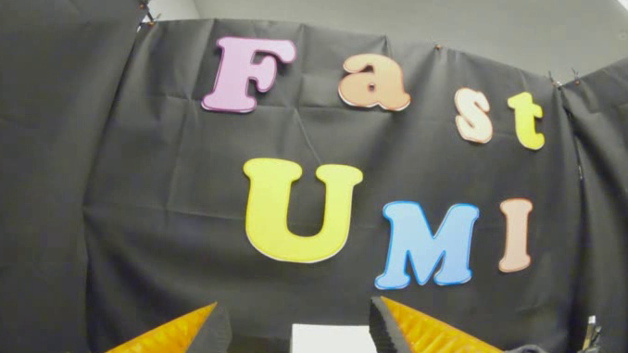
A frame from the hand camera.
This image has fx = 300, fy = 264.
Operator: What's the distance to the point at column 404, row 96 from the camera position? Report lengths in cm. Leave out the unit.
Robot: 98.6
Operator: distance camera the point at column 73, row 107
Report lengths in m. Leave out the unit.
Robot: 0.632
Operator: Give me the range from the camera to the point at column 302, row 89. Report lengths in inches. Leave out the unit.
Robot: 37.6
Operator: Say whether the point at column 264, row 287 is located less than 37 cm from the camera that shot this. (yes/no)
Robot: no
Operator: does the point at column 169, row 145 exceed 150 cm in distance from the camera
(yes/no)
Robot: no
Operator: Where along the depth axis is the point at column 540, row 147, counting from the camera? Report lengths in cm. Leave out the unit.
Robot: 101.7
